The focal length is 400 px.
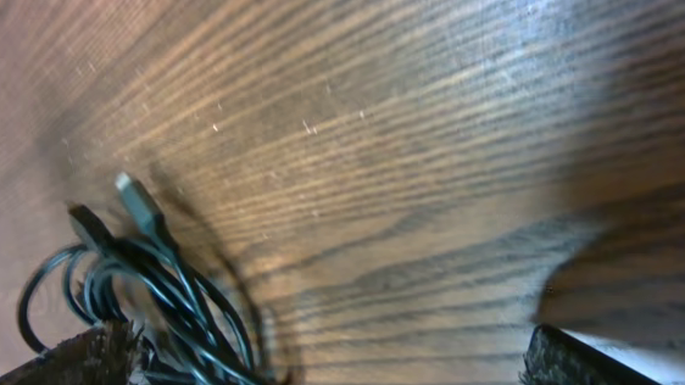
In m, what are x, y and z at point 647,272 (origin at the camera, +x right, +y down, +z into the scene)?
(0.066, 0.017, 0.086)

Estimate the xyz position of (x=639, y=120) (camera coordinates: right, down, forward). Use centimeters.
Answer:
(5.8, -1.4, 7.7)

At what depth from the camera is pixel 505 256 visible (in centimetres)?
10.2

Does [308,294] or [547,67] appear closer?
[547,67]

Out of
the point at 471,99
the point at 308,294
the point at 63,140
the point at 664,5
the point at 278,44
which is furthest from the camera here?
the point at 63,140

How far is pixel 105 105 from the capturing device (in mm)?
180

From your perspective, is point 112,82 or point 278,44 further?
point 112,82

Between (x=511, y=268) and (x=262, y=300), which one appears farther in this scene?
(x=262, y=300)

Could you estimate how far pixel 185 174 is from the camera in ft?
0.540

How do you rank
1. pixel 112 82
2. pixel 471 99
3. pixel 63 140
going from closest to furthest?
pixel 471 99
pixel 112 82
pixel 63 140

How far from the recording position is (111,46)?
0.162m

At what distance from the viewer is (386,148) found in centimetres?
10.9

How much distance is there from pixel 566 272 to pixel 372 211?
0.173ft

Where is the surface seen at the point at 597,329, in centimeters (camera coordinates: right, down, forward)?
(6.2, 3.3, 9.6)

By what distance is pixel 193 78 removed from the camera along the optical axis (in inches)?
5.58

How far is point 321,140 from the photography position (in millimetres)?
121

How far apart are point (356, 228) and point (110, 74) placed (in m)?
0.130

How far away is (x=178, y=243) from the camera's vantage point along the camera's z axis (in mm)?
187

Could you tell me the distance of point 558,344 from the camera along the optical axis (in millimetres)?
82

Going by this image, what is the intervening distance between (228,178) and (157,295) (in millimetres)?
73

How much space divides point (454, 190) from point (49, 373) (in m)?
0.093

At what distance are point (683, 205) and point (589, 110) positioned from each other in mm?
26

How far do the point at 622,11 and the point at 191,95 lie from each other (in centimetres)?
12.9
